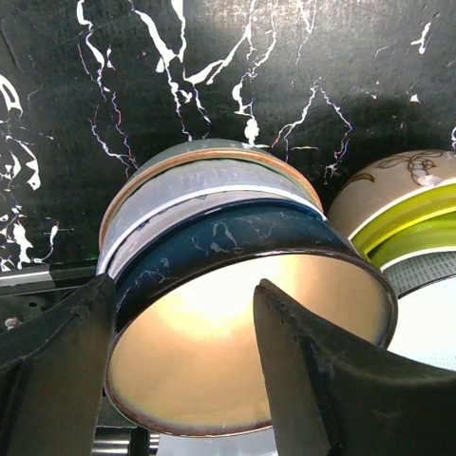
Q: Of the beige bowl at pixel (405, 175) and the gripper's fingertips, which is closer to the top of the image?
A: the beige bowl at pixel (405, 175)
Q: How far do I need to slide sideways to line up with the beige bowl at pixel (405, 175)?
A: right by 11.8 centimeters
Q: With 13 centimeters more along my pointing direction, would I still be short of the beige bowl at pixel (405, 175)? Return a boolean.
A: false
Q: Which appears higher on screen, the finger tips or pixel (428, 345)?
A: the finger tips
